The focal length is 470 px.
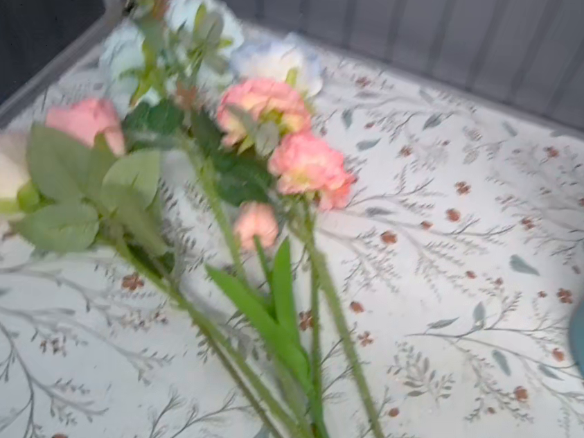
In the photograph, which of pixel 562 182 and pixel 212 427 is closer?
pixel 212 427

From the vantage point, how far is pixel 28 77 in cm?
56.1

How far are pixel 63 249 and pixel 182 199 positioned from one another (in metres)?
0.091

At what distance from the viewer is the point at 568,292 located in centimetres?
38.3

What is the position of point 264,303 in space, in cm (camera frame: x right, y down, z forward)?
(-1.5, 5.6, 34.2)

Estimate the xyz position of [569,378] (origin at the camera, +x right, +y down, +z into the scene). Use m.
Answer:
(0.225, 0.123, 0.334)

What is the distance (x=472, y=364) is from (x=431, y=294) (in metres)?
0.065

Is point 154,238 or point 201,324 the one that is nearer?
point 201,324

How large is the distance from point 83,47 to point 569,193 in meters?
0.566

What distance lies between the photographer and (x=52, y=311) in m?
0.361

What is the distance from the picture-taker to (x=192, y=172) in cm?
44.4

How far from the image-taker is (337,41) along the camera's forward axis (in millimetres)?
615

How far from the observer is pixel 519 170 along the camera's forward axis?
0.476m

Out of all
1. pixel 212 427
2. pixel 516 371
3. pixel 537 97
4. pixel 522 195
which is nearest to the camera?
pixel 212 427

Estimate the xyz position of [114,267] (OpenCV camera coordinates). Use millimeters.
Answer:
(-122, 34, 383)

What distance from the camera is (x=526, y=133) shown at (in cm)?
51.6

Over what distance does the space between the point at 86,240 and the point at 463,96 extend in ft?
1.417

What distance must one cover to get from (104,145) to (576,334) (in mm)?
399

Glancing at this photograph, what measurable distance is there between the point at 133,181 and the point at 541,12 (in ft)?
1.486

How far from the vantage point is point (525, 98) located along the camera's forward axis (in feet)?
1.847

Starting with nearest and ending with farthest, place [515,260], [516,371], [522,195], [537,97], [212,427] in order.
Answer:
[212,427], [516,371], [515,260], [522,195], [537,97]

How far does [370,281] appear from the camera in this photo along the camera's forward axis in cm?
38.5

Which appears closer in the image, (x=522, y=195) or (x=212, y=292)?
(x=212, y=292)
